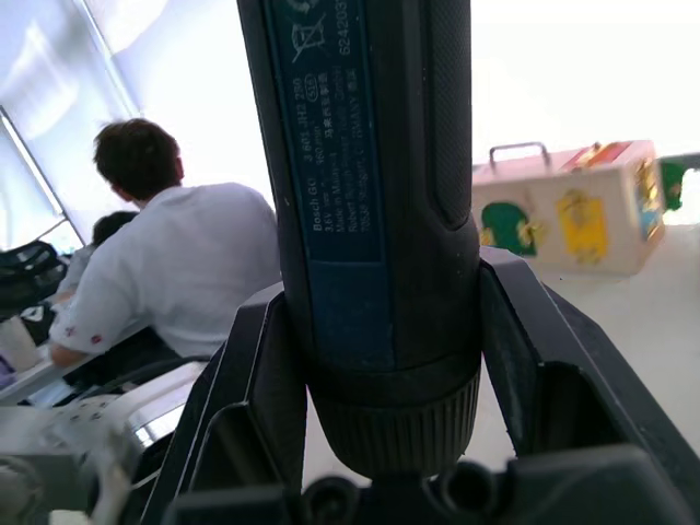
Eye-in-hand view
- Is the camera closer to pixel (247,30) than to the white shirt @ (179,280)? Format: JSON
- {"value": true}
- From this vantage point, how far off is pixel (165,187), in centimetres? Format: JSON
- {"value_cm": 109.9}
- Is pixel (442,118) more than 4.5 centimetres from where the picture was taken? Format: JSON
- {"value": true}
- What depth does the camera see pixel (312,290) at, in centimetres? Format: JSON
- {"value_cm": 7.2}
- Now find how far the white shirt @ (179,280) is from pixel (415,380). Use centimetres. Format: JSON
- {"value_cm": 101.5}
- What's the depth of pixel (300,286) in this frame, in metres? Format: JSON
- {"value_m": 0.073}
